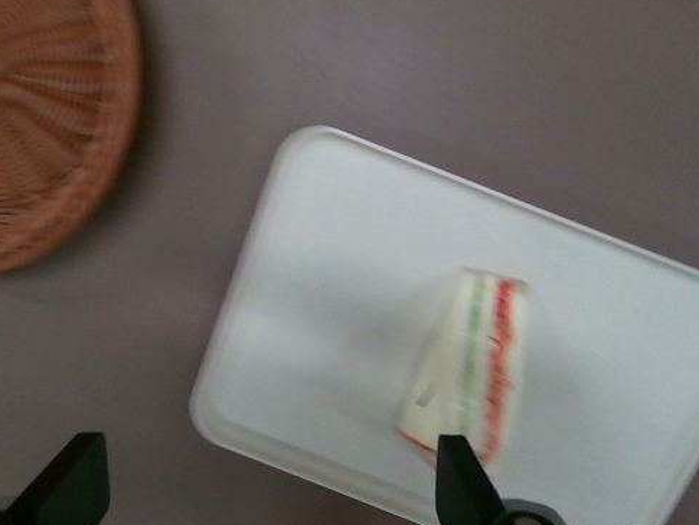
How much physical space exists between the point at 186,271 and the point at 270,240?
7.2 centimetres

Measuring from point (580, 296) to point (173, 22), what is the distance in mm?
360

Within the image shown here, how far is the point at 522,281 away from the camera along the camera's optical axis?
0.42 metres

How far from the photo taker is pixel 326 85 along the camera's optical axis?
40.5 centimetres

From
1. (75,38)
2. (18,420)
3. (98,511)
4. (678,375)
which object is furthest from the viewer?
(18,420)

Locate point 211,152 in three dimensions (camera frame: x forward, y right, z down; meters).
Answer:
(0.415, -0.104, -0.083)

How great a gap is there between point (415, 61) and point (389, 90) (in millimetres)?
27

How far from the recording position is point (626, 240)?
0.42 meters

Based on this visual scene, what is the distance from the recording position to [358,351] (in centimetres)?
43.8

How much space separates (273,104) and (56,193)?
173 millimetres

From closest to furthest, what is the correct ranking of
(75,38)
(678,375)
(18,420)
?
(75,38) < (678,375) < (18,420)

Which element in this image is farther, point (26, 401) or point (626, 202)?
point (26, 401)

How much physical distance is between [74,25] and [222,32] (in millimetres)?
106

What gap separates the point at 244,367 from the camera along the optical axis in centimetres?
44.4

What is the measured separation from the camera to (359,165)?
412mm

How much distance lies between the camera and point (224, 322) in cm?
43.8

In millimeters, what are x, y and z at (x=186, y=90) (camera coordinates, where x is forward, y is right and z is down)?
(407, -121, -128)

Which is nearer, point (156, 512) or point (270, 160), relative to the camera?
point (270, 160)

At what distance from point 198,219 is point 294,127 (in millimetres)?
102

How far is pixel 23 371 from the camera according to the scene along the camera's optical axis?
45.3 centimetres

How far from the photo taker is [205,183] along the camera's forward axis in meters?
0.42

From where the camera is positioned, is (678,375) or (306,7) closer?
(306,7)

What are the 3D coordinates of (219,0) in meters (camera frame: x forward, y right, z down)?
(0.396, -0.094, -0.188)
